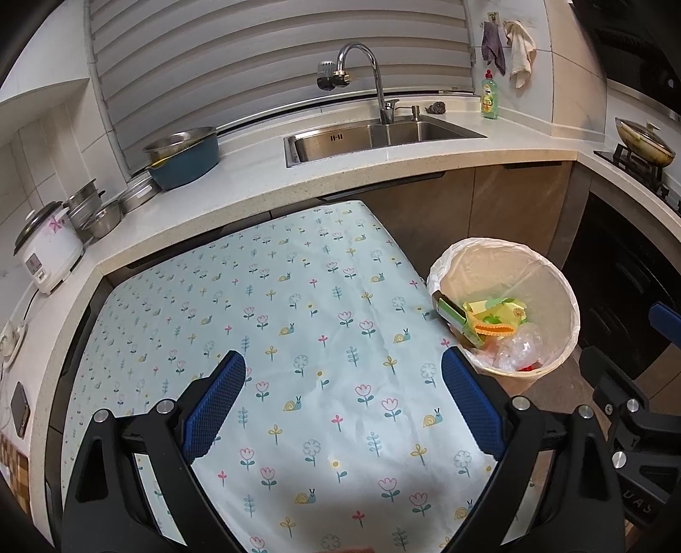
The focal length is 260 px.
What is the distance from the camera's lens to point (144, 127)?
739mm

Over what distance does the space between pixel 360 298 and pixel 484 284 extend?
0.270 meters

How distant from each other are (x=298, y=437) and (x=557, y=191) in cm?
104.2

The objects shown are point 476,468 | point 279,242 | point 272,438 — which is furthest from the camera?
point 279,242

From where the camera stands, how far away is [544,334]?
33.5 centimetres

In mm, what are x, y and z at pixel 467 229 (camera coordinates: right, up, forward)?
(361, 136, 686)

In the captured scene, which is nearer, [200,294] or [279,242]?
[200,294]

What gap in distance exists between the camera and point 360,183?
1.697 ft

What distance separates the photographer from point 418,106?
83.3 cm

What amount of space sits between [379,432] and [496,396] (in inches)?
6.68

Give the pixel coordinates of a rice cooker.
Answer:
[47,249]

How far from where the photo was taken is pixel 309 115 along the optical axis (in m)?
0.891

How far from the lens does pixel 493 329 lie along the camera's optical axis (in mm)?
318

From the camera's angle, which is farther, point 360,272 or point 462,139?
point 462,139

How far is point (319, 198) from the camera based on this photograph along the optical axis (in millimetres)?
525

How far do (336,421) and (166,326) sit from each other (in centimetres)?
31.6

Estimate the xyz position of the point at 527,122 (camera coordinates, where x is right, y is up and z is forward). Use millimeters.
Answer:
(753, 622, 725)

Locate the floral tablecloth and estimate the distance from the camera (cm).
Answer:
(298, 306), 33.9 cm

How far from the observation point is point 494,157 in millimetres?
529
